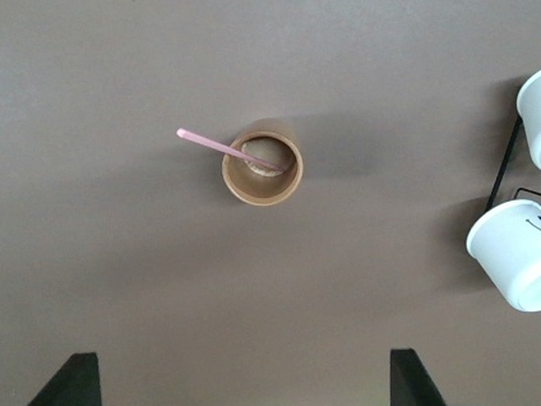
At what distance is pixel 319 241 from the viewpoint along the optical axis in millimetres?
653

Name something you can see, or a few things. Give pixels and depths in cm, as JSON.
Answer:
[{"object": "chopstick", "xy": [232, 150], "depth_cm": 51.1}]

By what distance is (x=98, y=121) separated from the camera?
2.039 feet

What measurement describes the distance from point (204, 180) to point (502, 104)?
382 mm

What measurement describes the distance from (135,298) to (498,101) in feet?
1.764

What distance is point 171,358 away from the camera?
712mm

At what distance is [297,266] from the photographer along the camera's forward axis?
0.664m

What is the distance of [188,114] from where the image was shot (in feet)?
2.013

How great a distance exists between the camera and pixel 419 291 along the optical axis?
66.6 centimetres

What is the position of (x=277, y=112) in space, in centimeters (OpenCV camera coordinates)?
(0.9, -11.2, 60.9)

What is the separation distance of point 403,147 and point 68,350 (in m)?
0.543

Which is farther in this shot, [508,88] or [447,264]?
[447,264]

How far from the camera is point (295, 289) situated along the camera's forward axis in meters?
0.673

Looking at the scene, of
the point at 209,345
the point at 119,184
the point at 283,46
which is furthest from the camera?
the point at 209,345

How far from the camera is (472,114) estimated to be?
0.597m

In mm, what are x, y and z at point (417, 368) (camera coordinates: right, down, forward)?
(40, 45, 135)

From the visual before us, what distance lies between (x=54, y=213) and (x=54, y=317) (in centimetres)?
15.2
